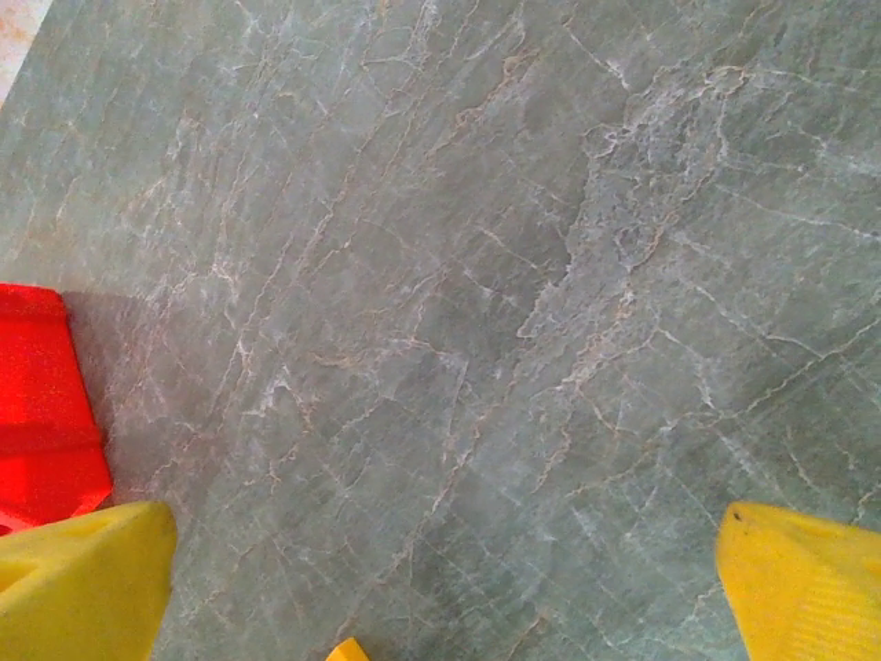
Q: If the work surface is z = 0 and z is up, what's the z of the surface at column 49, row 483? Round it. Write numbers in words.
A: Three centimetres.
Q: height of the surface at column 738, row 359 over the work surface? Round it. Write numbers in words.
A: Zero centimetres.
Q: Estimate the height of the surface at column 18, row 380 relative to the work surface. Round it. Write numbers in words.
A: Four centimetres.
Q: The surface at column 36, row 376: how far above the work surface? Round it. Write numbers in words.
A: Three centimetres.
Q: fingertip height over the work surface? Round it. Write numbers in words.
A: Eight centimetres.
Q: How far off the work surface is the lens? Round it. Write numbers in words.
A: Sixteen centimetres.
